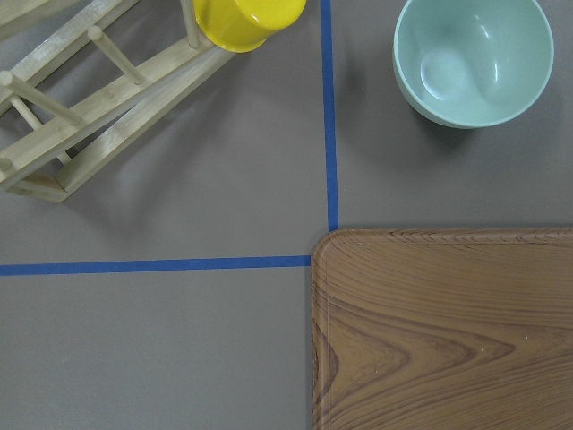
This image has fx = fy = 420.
what is distance of the spot at pixel [354, 244] to the camera
Answer in millimetres. Number only.
380

Taking depth into account, what's the distance between the spot at pixel [163, 72] and the spot at pixel [361, 281]? Answer in millimetres. Number only.
246

Report the depth value at the spot at pixel [163, 72]. Answer in millimetres. Number only.
337

